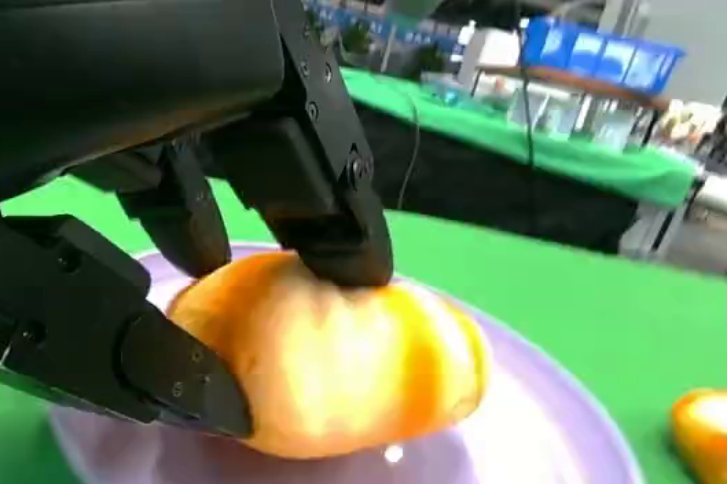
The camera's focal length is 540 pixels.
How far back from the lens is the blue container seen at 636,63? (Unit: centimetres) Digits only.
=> 84.5
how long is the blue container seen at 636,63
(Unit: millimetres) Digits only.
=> 225
